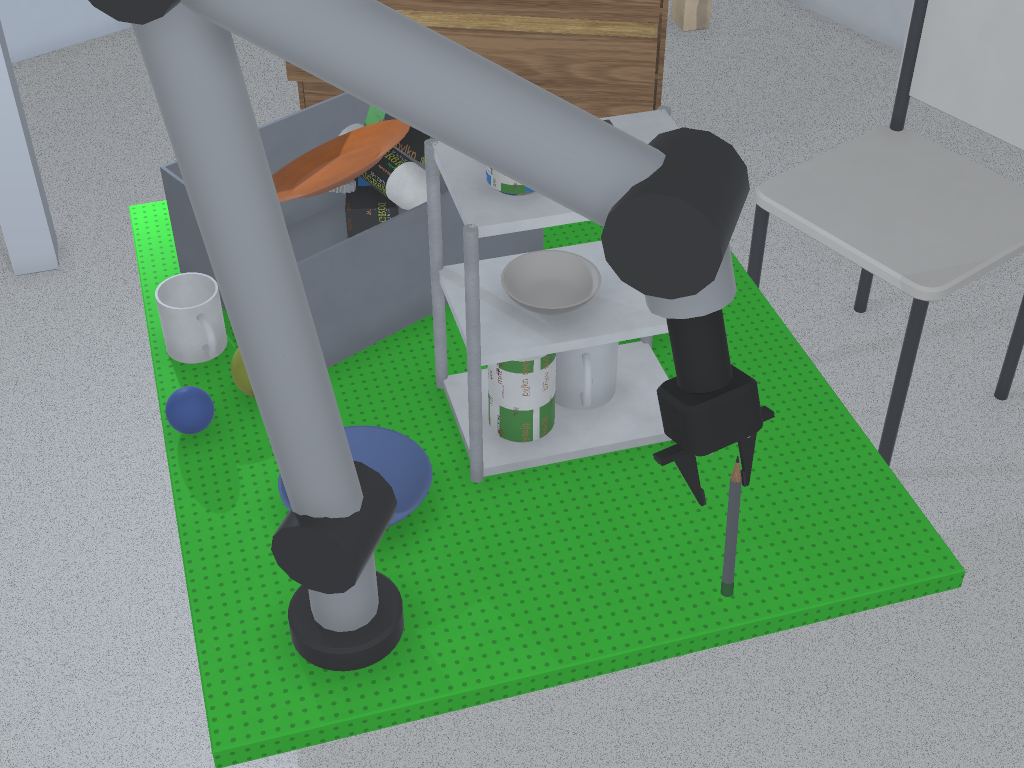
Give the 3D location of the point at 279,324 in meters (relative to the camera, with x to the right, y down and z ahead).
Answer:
(-0.192, -0.049, 1.133)

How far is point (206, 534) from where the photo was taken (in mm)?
1510

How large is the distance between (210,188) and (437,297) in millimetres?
576

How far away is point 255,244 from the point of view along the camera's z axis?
1086 mm

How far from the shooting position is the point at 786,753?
7.178 ft

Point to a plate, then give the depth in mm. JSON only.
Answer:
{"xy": [338, 160], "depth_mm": 1840}

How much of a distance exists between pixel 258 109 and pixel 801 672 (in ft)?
7.415

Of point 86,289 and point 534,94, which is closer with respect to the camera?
point 534,94

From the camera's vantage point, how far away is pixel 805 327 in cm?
303.1

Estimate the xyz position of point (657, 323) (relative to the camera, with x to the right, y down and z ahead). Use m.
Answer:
(0.160, -0.066, 1.507)

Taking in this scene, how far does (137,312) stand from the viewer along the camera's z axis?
3.078 m

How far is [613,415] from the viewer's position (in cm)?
164.0

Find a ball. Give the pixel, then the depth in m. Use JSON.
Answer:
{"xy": [189, 410], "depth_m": 1.597}

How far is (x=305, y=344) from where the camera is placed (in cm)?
115.9

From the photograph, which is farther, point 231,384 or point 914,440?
point 914,440

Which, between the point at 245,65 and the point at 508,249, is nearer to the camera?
the point at 508,249

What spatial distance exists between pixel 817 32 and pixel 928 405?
5.602 feet

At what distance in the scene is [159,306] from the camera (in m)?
1.696

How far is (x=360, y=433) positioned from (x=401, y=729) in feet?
2.648
